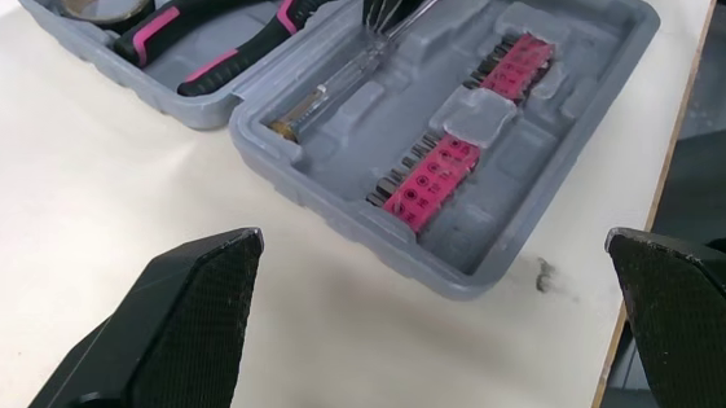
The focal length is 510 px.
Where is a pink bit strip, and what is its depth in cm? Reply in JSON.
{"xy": [429, 187], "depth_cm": 19.3}
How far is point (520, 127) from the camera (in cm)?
22.2
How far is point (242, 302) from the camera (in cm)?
9.1
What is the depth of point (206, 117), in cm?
20.8
